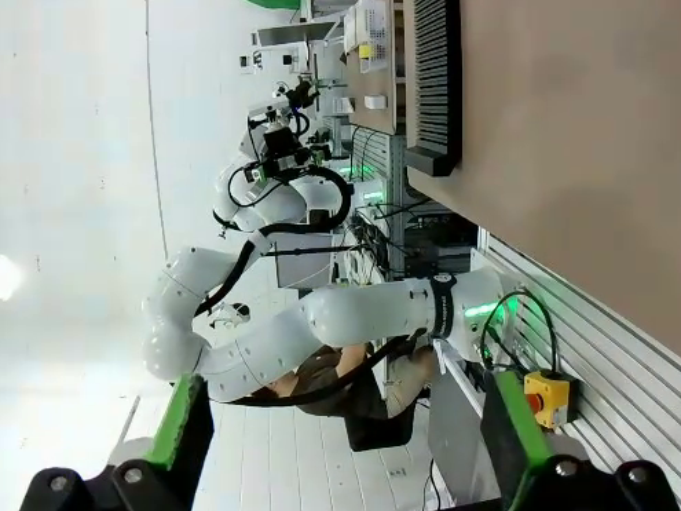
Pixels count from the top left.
| farther target (point (568, 321), point (58, 146)) | point (58, 146) |
| nearer item, point (145, 426) vs point (59, 40) | point (145, 426) |
| point (123, 437) depth value | 3.49 metres |
| sensor-to-point (37, 66) distance | 4.53 metres |
| estimated depth of point (351, 248) | 2.58 metres |
| point (123, 437) to point (37, 66) dist | 4.05 metres |
| 3D dist point (58, 146) to point (145, 426) | 3.27 metres |
